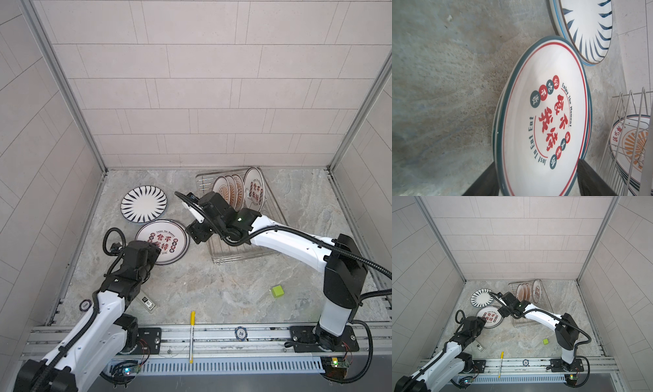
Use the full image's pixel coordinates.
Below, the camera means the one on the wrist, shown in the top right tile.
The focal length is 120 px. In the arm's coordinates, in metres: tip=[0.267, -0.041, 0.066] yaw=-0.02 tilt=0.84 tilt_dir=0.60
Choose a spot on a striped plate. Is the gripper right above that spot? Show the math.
Striped plate: pixel (587, 22)
Where the gripper would land: (517, 151)
Error right in the image ~ 0.163 m
Error up in the image ~ 0.186 m
Image right, in the arm's axes = (cos(yaw), sin(yaw)) = (cos(-0.02), sin(-0.02)) = (1.000, -0.020)
Image up, in the arm's axes = (-sin(yaw), cos(yaw)) = (0.020, 1.000)
Move = error right * image right + error up * image up = 0.163 * (1.000, -0.020) + 0.186 * (0.020, 1.000) = (0.167, 0.183) m
Goal = tip + move = (0.267, -0.041) + (0.167, 0.183) = (0.434, 0.142) m
Distance to move = sqrt(0.167**2 + 0.183**2) = 0.248 m
Lined up (within 0.02 m)? 0.248 >= 0.02, so no
